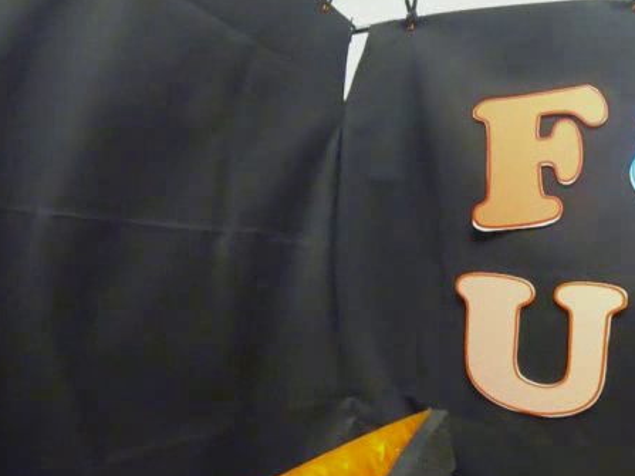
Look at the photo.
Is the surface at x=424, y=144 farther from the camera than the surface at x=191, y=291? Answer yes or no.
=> yes
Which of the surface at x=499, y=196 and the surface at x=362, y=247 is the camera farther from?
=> the surface at x=362, y=247
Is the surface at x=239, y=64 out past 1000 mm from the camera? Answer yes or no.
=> no
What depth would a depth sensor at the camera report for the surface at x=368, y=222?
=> 994 mm or so.
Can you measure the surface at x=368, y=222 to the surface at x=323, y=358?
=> Best guess: 345 mm.
